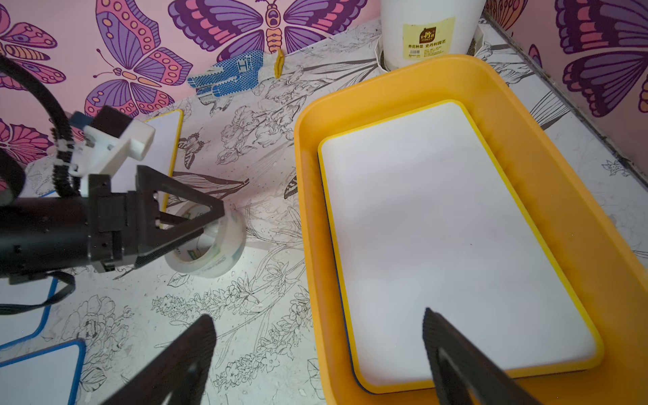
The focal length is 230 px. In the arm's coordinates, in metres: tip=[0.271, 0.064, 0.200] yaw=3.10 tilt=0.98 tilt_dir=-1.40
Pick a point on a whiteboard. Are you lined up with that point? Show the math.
Whiteboard: pixel (437, 243)
Going straight down, the gripper lands at: (369, 327)
Error right in the image ≈ 0.087 m
Error up in the image ≈ 0.084 m
Image right, in the arm's axes = (cos(yaw), sin(yaw)) = (cos(3.10), sin(3.10)) = (-0.999, 0.042)
Image up, in the arm's axes = (-sin(yaw), cos(yaw)) = (-0.042, -0.999)
Move = error right × image right + error up × image up = 0.087 × (-0.999, 0.042) + 0.084 × (-0.042, -0.999) = (-0.090, -0.080) m
Target = tip + move = (0.271, 0.064) + (-0.090, -0.080) = (0.181, -0.016) m
Distance to move = √((-0.090)² + (-0.080)²) = 0.120 m
Lined up (within 0.02 m)? 0.120 ≥ 0.02, so no
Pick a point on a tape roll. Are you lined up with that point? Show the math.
Tape roll: pixel (206, 258)
Going straight down, the gripper lands at: (369, 327)
Error right in the image ≈ -0.191 m
Error up in the image ≈ 0.071 m
Image right, in the arm's axes = (cos(yaw), sin(yaw)) = (cos(3.10), sin(3.10)) = (-0.999, 0.042)
Image up, in the arm's axes = (-sin(yaw), cos(yaw)) = (-0.042, -0.999)
Move = error right × image right + error up × image up = -0.191 × (-0.999, 0.042) + 0.071 × (-0.042, -0.999) = (0.188, -0.079) m
Target = tip + move = (0.271, 0.064) + (0.188, -0.079) = (0.459, -0.015) m
Distance to move = √(0.188² + (-0.079)²) = 0.204 m
Lined up (within 0.02 m)? 0.204 ≥ 0.02, so no
